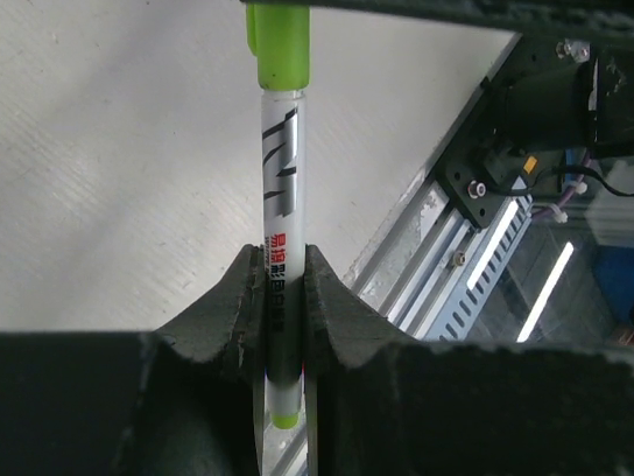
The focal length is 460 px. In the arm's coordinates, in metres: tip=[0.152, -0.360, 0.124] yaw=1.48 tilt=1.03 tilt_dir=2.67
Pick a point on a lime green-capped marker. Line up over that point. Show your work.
Lime green-capped marker: at (276, 27)
Spot straight below the gripper: (183, 242)
Offset right in the image ≈ -0.034 m (measured parallel to the ground, though from here the point appears right of the landing spot)
Offset up in the image ≈ 0.049 m
Image right, in the arm's axes = (cos(yaw), sin(yaw)) = (cos(1.48), sin(1.48)) = (0.091, 0.996)
Image up, in the arm's axes = (-sin(yaw), cos(yaw)) = (-0.996, 0.091)
Move = offset right * image right + offset up * image up = -0.034 * (0.091, 0.996) + 0.049 * (-0.996, 0.091) = (-0.052, -0.029) m
New position = tip + move = (0.152, -0.360) + (-0.052, -0.029) = (0.100, -0.389) m
Length of the move = sqrt((-0.052)^2 + (-0.029)^2) = 0.060 m
Lined up to begin with (within 0.02 m)? 0.060 >= 0.02, so no
